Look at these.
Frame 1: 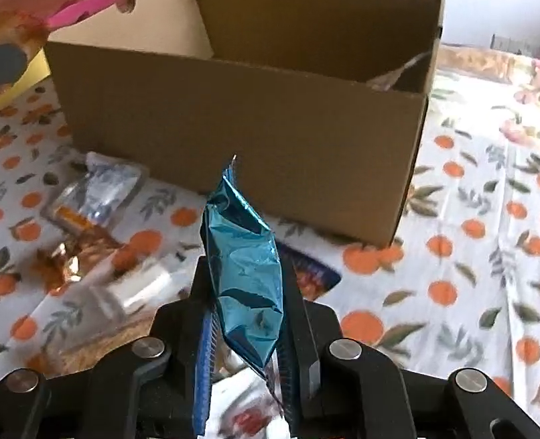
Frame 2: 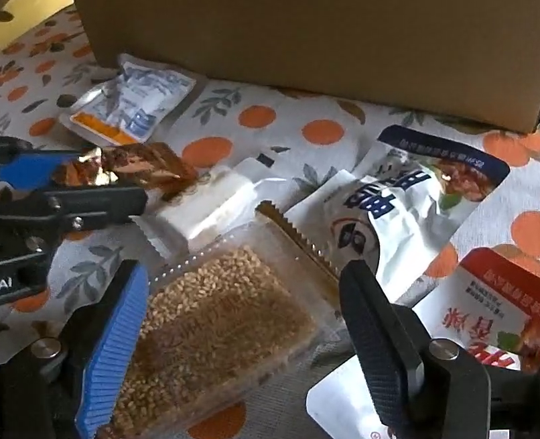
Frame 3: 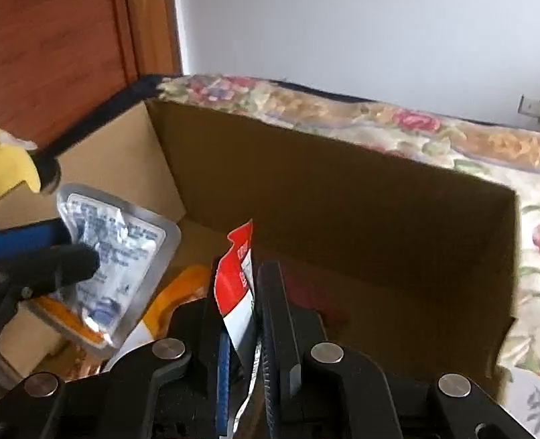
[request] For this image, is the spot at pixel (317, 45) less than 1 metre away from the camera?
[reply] no
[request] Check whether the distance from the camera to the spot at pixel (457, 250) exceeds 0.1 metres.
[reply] yes
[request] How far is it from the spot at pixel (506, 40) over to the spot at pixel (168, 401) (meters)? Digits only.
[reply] 1.892
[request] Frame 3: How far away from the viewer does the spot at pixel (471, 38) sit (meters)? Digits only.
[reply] 1.515
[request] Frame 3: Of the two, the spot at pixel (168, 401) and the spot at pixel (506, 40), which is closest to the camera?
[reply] spot at pixel (168, 401)
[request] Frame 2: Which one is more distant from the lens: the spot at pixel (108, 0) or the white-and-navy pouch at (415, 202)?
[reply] spot at pixel (108, 0)
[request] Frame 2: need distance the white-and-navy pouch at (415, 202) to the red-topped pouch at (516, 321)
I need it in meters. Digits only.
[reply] 0.059
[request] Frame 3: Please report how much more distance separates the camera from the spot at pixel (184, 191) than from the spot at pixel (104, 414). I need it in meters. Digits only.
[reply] 0.318
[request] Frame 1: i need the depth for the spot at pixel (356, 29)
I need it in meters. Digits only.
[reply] 0.401
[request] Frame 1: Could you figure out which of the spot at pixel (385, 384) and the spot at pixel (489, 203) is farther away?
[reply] spot at pixel (489, 203)
